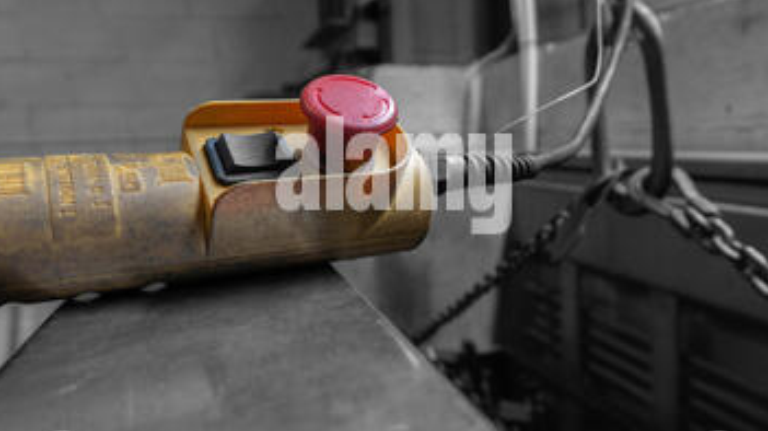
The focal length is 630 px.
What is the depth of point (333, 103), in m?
0.256
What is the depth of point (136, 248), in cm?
25.1
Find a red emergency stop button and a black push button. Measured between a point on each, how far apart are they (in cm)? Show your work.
Red emergency stop button: pixel (346, 108), depth ≈ 25.5 cm
Black push button: pixel (248, 156), depth ≈ 26.0 cm
Difference in the image plane ≈ 4.5 cm
Depth difference = 26.0 − 25.5 = 0.5 cm
Total distance = √(difference in the image plane² + depth difference²) = √(4.5² + 0.5²) = 4.5 cm
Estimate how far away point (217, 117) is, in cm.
29.1
